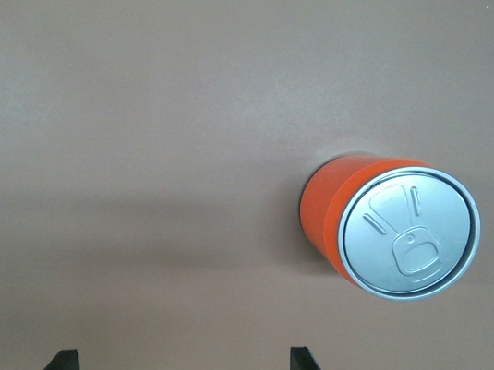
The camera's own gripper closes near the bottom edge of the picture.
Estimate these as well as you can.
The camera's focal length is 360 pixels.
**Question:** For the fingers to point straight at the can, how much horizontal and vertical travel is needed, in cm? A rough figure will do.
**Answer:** The end effector points straight at the can after shifting 23 cm right and 3 cm up.

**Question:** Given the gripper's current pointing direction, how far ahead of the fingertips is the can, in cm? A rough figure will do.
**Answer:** Counting only the direction the gripper points, the can is ahead of the jaw tips by 26 cm.

